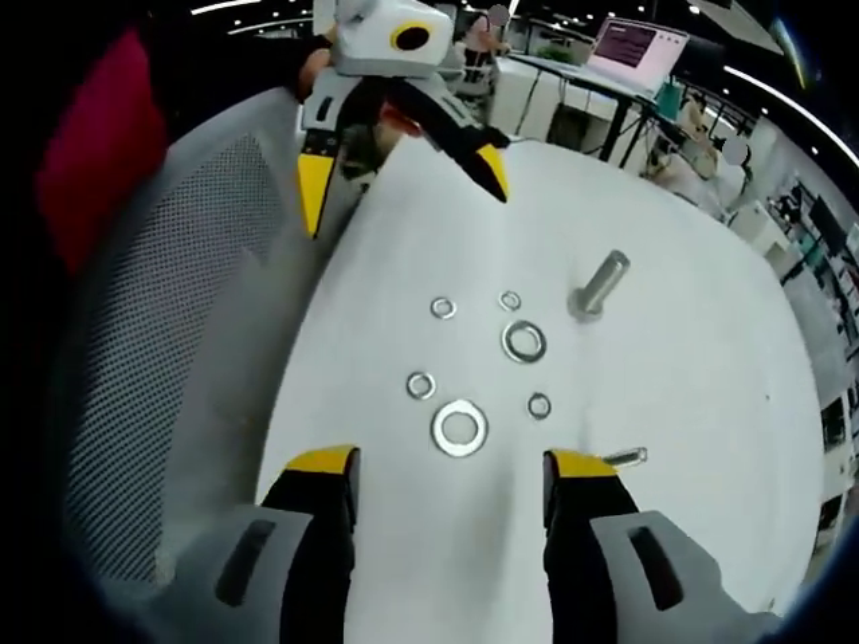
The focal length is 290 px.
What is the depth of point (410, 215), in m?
0.273
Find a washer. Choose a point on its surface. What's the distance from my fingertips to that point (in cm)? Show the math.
Where the fingertips would meet: pixel (447, 458), depth ≈ 12.5 cm
Washer: pixel (463, 408), depth ≈ 17.6 cm
Ahead = object depth − fingertip depth = 17.6 − 12.5 = 5.1 cm
Right of the fingertips ≈ 1.2 cm
Down from the fingertips ≈ -1.0 cm
Total distance = √(ahead² + right² + down²) = √(5.1² + 1.2² + (-1.0)²) = 5.3 cm
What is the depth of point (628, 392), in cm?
18.8
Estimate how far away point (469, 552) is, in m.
0.129
